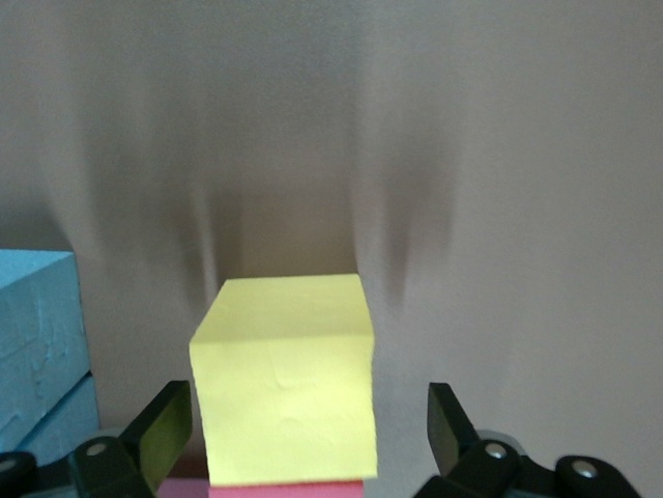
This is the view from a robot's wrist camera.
(1) Between point (596, 164) and point (635, 439), which is further from where the shot was taken? Reply in plain English.
Solution: Comparing point (596, 164) and point (635, 439), the more distant object is point (635, 439).
(2) distance from point (296, 453) to point (247, 306) in cm? Reply in plain English.
Solution: Measured point to point, point (296, 453) and point (247, 306) are 5.5 cm apart.
(3) What's the z-distance of point (296, 453) from the camera in cm? Reply in plain English.
Solution: Point (296, 453) is at a depth of 13.9 cm.
(4) what is distance between point (365, 118) and point (73, 21)
Report lengths in cm. Reply in plain English.
Solution: The estimated distance from point (73, 21) to point (365, 118) is 12.0 cm.
(5) Is the camera more than 30 cm away from point (73, 21)?
Solution: No
(6) Any idea how far point (596, 164) is from point (243, 214) in cm? Reply in plain English.
Solution: Measured in 3D, the distance from point (596, 164) to point (243, 214) is 16.0 cm.
(7) Tell me how far into the scene point (365, 118) sits, measured from the camera. Report lengths in cm. Reply in plain English.
Solution: From the look of it, point (365, 118) is 16.9 cm from the camera.
(8) Is point (247, 306) nearer to the point the photo was taken from than point (243, 214)?
Solution: Yes
